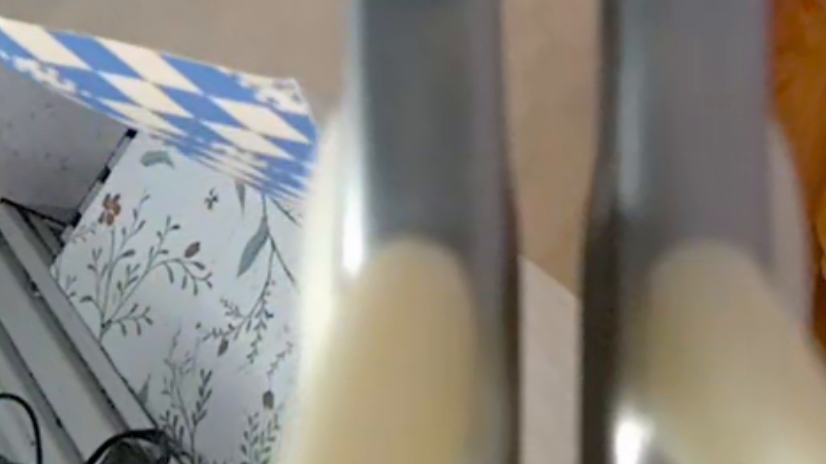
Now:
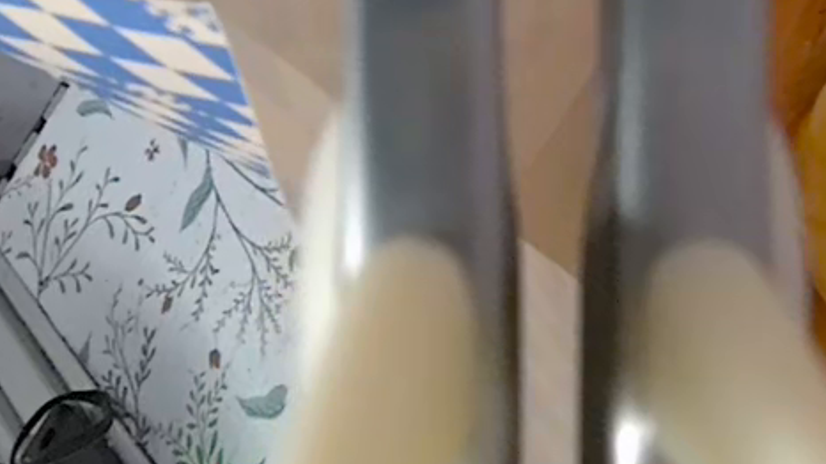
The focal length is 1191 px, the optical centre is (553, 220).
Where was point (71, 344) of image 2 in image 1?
[131, 384]
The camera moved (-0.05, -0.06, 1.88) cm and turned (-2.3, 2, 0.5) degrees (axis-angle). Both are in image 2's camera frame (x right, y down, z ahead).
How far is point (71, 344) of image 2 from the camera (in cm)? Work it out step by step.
Same point in image 1: (131, 384)
Lens distortion: small, but non-square pixels can throw off triangulation
Depth ≈ 57.0 cm
